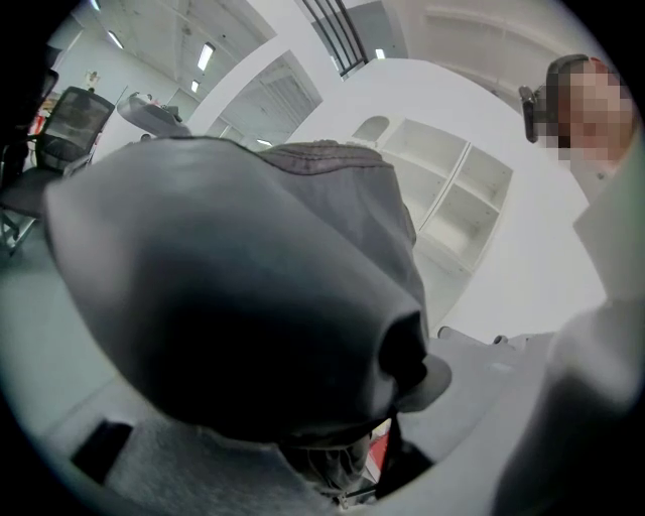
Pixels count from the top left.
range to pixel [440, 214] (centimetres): 75
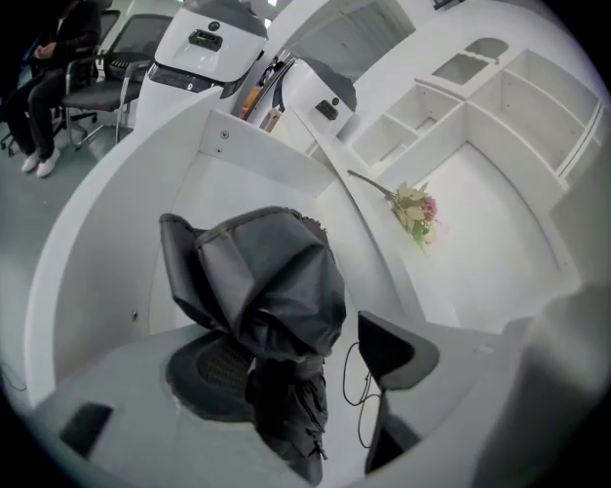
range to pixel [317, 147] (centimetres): 28
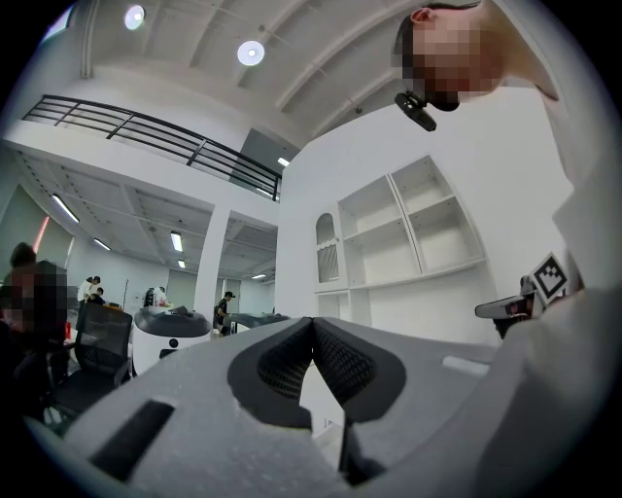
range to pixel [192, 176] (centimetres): 153
